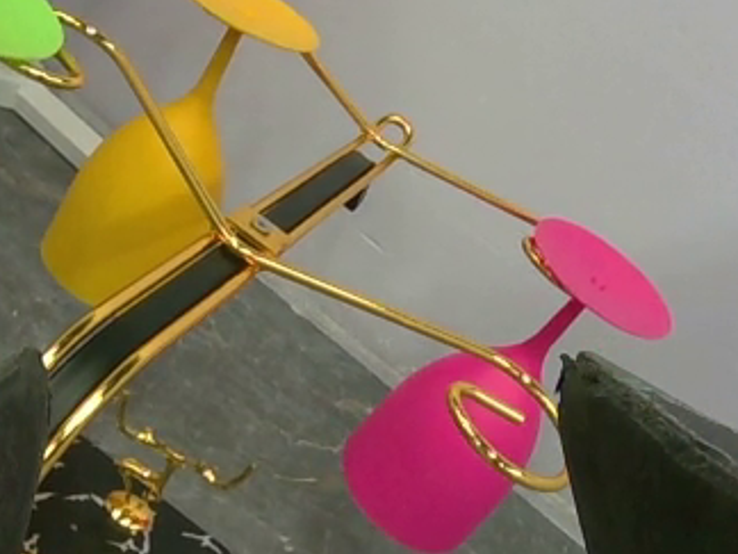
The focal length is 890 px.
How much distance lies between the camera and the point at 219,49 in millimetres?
422

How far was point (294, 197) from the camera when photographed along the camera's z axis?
12.64 inches

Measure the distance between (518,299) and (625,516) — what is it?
1.884 feet

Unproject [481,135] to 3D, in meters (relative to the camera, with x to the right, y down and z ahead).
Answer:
(0.082, -0.104, 0.659)

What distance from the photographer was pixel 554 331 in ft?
1.383

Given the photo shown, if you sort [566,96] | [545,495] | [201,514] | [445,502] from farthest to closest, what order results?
[545,495], [566,96], [201,514], [445,502]

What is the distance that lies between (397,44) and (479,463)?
0.339m

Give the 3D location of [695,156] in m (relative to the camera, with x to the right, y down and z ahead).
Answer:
(0.218, -0.081, 0.609)

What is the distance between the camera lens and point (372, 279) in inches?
28.66

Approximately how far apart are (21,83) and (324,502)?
44.0 cm

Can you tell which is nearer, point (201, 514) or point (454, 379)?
point (454, 379)

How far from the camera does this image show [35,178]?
70.2 cm

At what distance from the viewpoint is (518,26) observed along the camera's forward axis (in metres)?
0.623

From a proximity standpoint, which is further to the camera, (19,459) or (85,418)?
(85,418)

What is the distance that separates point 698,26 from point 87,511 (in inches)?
18.81

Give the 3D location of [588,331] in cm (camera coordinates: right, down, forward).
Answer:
(16.3, 4.1, 67.8)

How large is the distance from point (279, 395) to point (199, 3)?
0.355 m

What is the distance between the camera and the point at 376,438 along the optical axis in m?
0.464

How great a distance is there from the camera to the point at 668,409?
116mm

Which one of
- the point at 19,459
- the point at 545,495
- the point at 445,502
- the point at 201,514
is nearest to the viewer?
the point at 19,459

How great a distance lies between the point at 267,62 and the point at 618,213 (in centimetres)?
29.3

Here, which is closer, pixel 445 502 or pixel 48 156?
pixel 445 502

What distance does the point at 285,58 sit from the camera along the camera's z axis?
69.6cm
